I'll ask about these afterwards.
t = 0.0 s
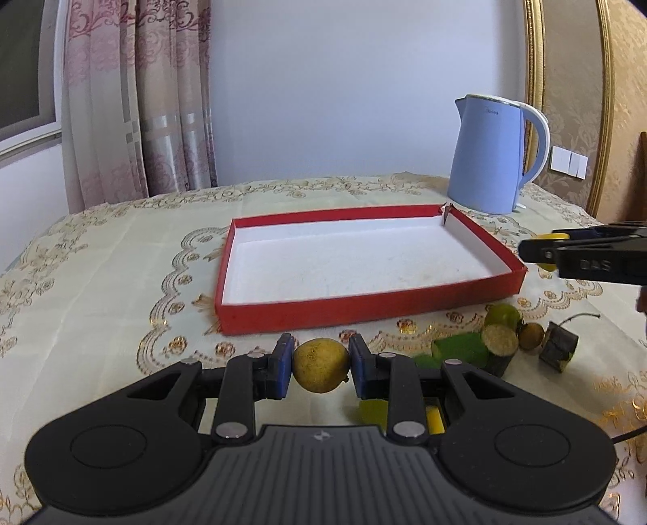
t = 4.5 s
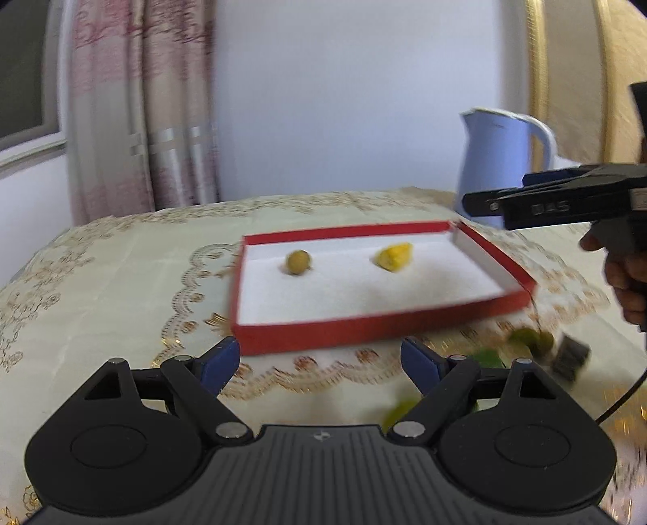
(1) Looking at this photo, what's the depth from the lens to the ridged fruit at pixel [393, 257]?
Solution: Approx. 35.5 centimeters
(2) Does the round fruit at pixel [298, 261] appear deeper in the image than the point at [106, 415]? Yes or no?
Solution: Yes
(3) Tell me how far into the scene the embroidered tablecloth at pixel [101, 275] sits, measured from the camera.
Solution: Approx. 36.0 centimeters
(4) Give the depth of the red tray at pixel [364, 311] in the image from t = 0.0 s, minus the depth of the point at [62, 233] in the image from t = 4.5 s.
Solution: -26.3 centimeters
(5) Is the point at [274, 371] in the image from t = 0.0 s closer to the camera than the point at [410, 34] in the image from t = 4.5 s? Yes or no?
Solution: Yes
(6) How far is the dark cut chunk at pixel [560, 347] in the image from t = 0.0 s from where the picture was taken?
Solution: Approx. 19.2 centimeters
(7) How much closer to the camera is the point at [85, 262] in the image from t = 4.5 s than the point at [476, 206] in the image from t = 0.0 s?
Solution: 13.8 centimeters
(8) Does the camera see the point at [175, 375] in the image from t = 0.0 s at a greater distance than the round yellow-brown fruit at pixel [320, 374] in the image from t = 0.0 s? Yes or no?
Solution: No
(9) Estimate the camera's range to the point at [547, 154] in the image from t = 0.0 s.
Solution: Approx. 44.1 centimeters
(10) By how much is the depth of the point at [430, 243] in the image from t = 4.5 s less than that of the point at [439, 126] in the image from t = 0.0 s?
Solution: 60.0 centimeters
